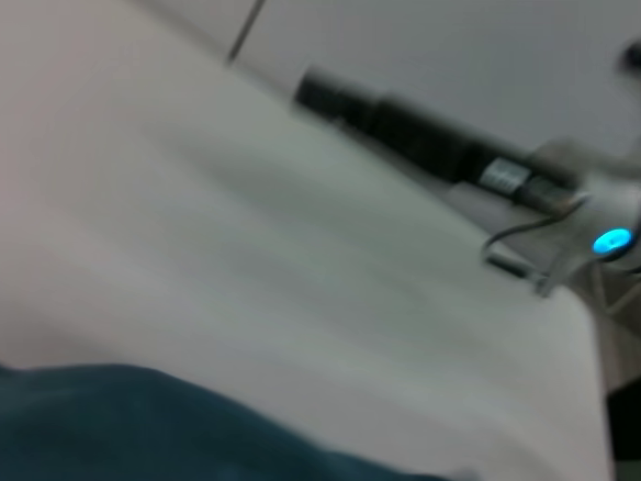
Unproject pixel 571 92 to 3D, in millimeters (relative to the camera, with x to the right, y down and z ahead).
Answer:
(241, -142, 653)

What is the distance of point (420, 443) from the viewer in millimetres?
469

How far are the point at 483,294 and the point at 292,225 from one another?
0.703 feet

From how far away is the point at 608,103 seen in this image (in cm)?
64.9

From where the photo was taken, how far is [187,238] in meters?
0.49

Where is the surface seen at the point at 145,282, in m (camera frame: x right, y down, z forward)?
(-0.114, 0.028, 0.437)

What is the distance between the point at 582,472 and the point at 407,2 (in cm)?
44.7

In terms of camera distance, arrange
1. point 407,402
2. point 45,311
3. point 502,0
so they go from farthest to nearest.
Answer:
point 502,0, point 407,402, point 45,311

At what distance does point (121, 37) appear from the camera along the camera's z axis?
63.3 cm

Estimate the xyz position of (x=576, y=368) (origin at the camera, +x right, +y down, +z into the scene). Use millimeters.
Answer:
(249, 125, 658)

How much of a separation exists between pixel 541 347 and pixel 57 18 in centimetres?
54.0

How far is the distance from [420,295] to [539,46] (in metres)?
0.26

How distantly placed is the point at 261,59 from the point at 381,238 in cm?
24.7

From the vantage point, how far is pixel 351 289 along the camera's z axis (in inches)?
21.59

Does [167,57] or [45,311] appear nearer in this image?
[45,311]

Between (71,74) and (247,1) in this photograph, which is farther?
(247,1)

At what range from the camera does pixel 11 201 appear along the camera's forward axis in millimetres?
426

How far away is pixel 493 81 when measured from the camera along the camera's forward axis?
666 millimetres

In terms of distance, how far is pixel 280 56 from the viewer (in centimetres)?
71.4

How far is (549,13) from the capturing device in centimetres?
62.1

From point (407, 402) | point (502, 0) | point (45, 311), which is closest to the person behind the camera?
point (45, 311)

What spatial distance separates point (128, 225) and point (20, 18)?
23.9 cm
